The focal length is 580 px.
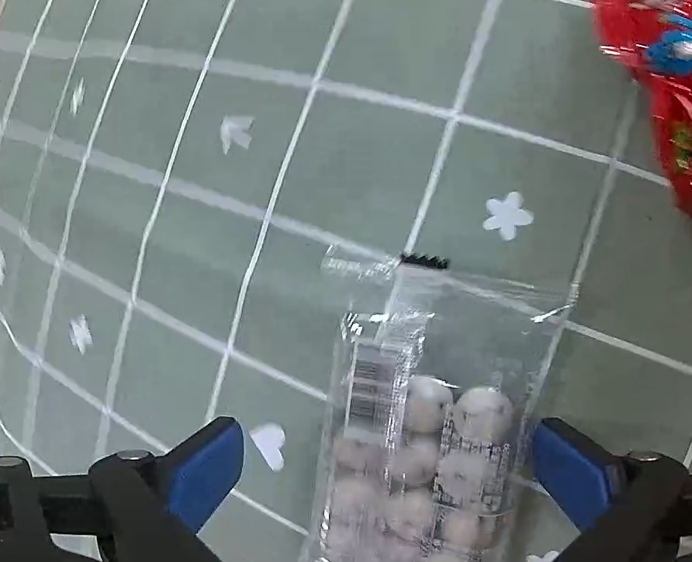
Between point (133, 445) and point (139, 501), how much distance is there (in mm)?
132

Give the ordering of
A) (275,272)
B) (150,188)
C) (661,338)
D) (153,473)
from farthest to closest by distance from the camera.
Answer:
(150,188)
(275,272)
(661,338)
(153,473)

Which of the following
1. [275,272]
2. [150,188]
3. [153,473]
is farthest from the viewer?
[150,188]

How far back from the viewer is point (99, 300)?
0.685ft

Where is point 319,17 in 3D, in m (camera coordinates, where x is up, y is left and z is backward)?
(0.084, 0.009, -0.172)

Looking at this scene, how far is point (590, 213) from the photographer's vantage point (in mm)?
138

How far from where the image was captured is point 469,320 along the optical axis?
151 millimetres

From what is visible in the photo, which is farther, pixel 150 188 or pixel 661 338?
pixel 150 188

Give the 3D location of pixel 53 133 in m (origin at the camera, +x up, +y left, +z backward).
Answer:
(0.064, 0.129, -0.226)

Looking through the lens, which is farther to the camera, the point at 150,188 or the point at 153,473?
the point at 150,188

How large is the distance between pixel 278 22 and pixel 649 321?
0.476 ft

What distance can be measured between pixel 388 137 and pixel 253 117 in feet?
0.156

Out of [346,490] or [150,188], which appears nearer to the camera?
[346,490]

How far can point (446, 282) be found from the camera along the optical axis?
154 mm

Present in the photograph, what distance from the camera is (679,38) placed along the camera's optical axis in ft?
0.342

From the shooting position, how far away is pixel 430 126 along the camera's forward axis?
156mm

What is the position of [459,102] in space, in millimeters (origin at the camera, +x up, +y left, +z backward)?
(50, -31, -153)

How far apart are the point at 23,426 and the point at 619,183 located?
0.841ft

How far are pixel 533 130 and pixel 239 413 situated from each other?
0.123m

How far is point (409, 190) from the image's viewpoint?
0.521ft

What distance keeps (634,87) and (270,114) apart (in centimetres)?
10.9

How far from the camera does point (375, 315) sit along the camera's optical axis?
162 millimetres

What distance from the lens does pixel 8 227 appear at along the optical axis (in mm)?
239
